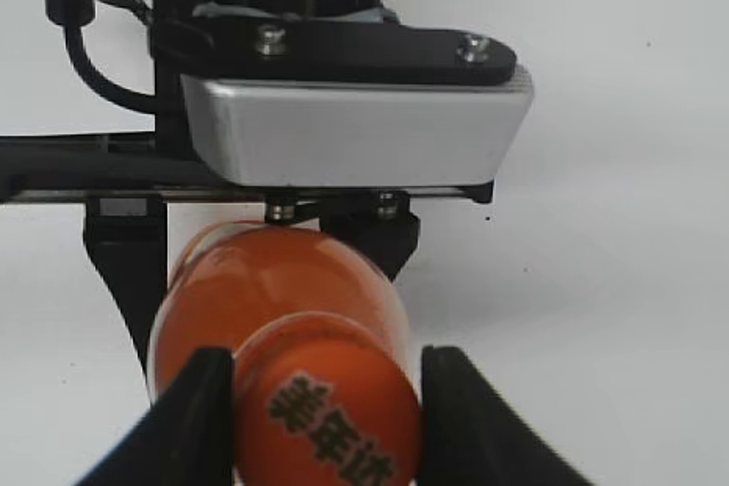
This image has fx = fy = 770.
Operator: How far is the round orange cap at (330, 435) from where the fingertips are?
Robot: Distance is 1.2 centimetres.
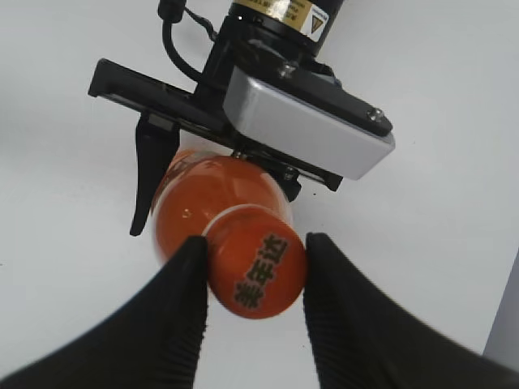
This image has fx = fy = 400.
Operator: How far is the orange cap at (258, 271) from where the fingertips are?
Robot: Distance is 0.9 centimetres.
